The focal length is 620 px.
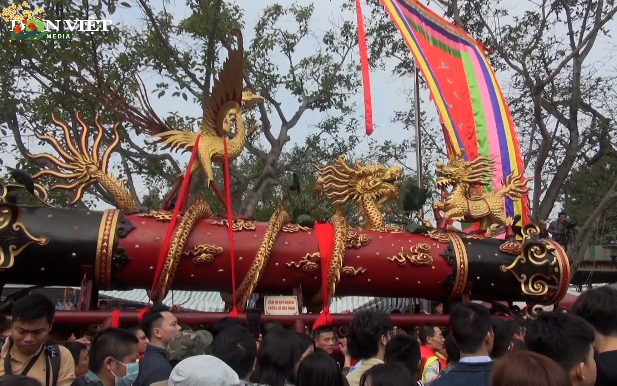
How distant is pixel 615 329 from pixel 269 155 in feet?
25.0

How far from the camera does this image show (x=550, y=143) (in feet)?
32.6

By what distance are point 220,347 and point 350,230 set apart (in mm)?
2887

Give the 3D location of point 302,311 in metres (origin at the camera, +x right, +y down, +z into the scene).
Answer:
(-0.05, 1.08, 5.61)

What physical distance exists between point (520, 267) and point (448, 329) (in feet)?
2.95

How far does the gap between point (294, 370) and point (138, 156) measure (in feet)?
22.6

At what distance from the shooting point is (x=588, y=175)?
13.8m

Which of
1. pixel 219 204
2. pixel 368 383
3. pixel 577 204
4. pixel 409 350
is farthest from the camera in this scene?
pixel 577 204

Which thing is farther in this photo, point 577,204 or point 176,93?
point 577,204

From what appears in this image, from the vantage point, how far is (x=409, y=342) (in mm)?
3393

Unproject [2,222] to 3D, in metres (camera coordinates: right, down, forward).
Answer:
(-2.36, 0.23, 4.76)

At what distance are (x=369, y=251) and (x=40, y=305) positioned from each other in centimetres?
295

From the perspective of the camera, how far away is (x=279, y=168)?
11.2 m

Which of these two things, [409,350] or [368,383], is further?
[409,350]

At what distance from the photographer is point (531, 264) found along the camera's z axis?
18.6 ft

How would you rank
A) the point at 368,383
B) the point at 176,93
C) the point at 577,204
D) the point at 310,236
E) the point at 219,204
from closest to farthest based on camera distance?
1. the point at 368,383
2. the point at 310,236
3. the point at 176,93
4. the point at 219,204
5. the point at 577,204

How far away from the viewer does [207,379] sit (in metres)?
2.24

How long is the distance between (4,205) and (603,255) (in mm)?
12949

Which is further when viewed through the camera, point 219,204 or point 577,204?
point 577,204

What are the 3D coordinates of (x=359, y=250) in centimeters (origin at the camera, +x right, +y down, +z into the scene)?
(45, 50, 545)

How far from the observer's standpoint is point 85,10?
28.3 feet

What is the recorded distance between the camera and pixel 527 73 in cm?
1017

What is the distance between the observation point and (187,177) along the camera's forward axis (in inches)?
204
